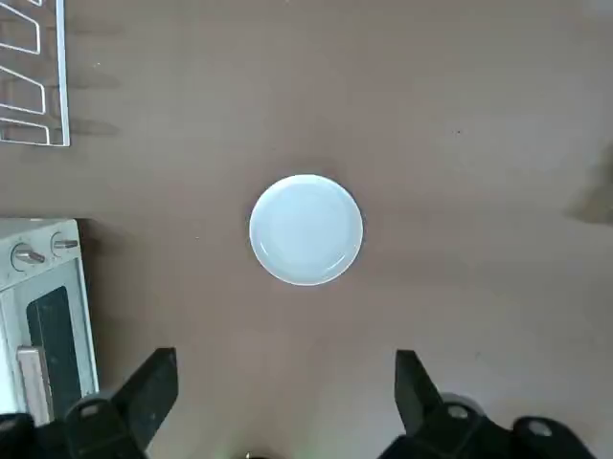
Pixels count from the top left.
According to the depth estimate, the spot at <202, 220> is 63cm from the camera.
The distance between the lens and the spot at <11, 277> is 46cm.
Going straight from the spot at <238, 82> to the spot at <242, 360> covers 48cm.
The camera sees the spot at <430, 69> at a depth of 58cm.
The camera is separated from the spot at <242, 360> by 68cm.
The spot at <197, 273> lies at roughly 65cm from the camera.
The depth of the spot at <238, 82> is 58cm.
